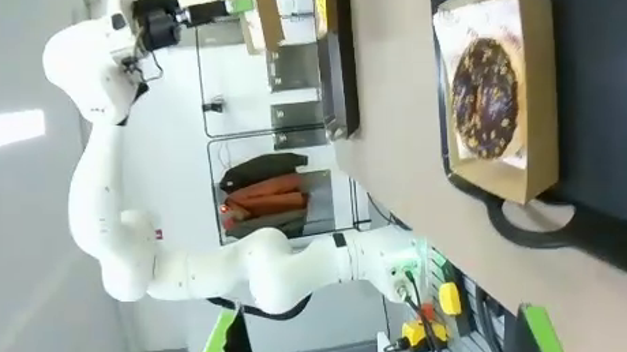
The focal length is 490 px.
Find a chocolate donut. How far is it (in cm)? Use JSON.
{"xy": [485, 78], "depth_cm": 35.5}
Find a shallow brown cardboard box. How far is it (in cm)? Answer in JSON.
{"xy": [520, 184], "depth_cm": 34.0}
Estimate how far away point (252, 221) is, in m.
4.40
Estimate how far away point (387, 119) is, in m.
0.76
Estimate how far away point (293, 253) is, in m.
1.09
